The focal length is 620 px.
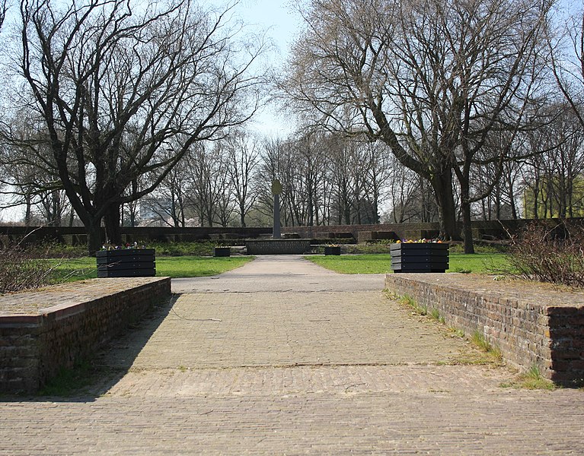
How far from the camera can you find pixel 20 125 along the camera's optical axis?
105 ft

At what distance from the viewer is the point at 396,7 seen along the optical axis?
28078 millimetres

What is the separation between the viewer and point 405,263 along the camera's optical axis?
620 inches

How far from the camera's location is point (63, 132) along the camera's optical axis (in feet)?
108

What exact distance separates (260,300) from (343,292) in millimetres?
1998

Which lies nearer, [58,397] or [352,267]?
[58,397]

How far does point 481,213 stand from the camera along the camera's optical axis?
73250 mm

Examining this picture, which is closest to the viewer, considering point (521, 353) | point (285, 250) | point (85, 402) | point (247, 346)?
point (85, 402)

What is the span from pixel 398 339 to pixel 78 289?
4877 mm

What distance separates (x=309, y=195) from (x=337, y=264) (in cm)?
4754

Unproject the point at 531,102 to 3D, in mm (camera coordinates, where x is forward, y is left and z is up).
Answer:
(28625, -11112, 5821)

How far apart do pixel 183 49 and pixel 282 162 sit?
141ft

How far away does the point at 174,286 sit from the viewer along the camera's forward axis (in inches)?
595

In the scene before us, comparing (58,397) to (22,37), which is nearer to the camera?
(58,397)

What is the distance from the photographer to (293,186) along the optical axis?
76250mm

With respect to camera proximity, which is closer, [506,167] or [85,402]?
[85,402]

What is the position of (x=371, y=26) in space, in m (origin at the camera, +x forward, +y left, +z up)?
(28.73, -3.69, 9.43)

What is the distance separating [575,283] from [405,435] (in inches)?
179

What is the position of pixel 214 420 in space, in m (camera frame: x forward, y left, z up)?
(4.78, 0.60, -1.50)

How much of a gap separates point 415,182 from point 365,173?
18.5ft

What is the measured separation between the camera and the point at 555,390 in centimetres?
546

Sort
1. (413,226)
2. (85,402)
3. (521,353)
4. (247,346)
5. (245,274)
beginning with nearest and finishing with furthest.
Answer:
(85,402) → (521,353) → (247,346) → (245,274) → (413,226)

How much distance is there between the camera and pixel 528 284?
8.38m
